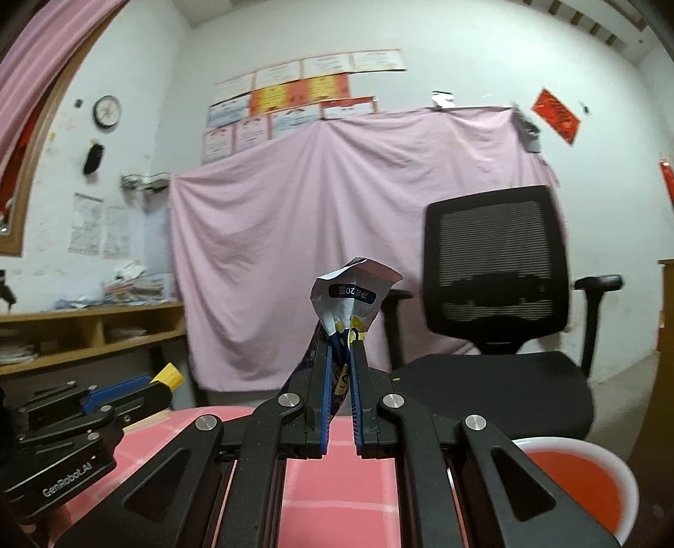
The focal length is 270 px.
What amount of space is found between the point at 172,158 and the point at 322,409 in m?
1.69

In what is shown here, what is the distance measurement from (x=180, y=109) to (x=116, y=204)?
0.77 metres

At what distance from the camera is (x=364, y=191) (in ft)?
3.55

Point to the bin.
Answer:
[587,484]

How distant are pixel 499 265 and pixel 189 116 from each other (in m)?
1.78

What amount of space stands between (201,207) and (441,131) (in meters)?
1.21

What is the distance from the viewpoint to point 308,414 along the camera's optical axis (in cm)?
7.2

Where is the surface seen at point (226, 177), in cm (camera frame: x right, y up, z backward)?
(-53.5, 47.2, -116.5)

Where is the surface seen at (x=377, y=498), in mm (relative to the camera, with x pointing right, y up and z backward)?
(40, -221, -193)

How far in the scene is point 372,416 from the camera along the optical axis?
0.07 m

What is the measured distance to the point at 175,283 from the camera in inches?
44.72

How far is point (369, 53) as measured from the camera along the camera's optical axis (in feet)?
3.73

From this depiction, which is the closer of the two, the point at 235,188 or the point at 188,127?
the point at 235,188

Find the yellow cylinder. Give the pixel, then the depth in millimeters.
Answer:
(169, 376), 141 millimeters

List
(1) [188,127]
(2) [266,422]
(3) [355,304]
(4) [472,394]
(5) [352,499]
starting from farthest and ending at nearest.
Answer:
(1) [188,127], (4) [472,394], (5) [352,499], (3) [355,304], (2) [266,422]

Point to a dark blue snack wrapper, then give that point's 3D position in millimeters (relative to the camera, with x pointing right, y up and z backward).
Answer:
(352,299), at (7, -11, -118)

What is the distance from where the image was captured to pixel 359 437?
0.214ft

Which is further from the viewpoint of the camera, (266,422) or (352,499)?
(352,499)

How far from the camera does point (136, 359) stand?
1074mm

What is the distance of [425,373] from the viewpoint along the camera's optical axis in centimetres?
59.2
